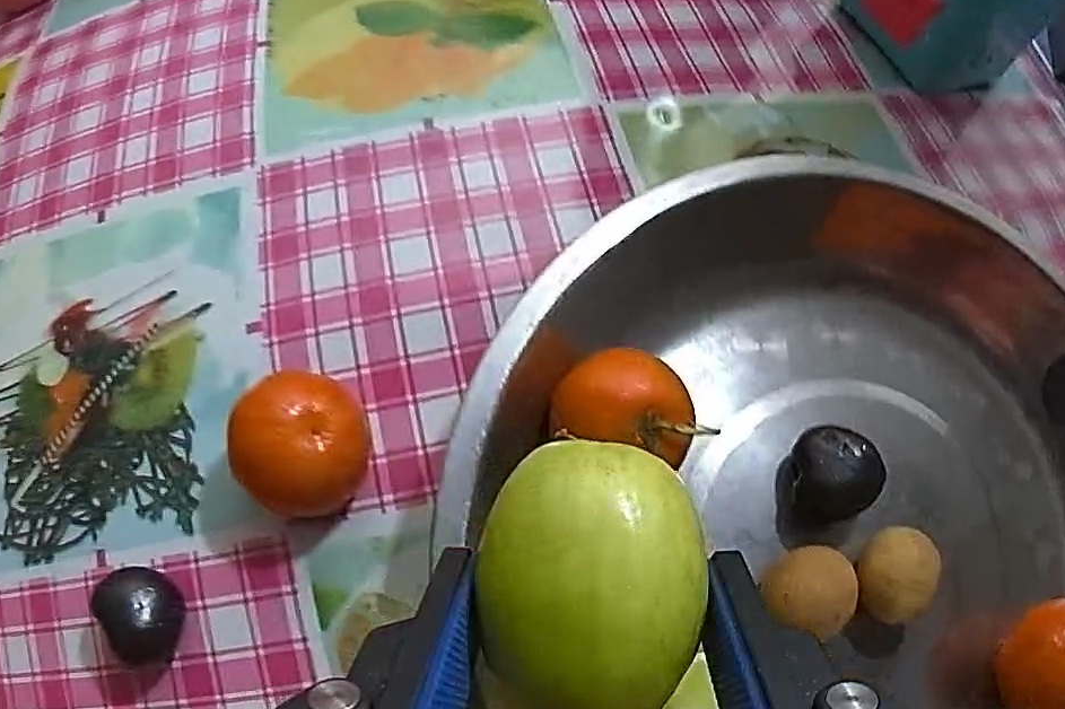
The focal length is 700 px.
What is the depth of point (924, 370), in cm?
20.9
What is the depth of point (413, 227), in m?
0.21
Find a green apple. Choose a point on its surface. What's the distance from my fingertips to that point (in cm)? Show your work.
Where the fingertips would meet: pixel (582, 564), depth ≈ 13.1 cm
Green apple: pixel (590, 589), depth ≈ 9.7 cm
Ahead = object depth - fingertip depth = 9.7 - 13.1 = -3.4 cm
Right of the fingertips ≈ 0.1 cm
Down from the fingertips ≈ -0.5 cm
Total distance = √(ahead² + right² + down²) = √((-3.4)² + 0.1² + (-0.5)²) = 3.4 cm
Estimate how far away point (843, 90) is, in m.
0.25
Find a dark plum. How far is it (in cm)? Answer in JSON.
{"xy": [140, 612], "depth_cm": 14.0}
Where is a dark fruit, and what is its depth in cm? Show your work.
Pixel: (838, 473)
Edges: (837, 427), (837, 522)
Apparent size = 522 - 427 = 95 px
Actual size ≈ 2.5 cm
Depth = focal length × actual size / apparent size = 700 × 2.5 / 95 = 18.4 cm
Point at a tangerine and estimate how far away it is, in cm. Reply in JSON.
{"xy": [298, 445], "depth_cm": 15.1}
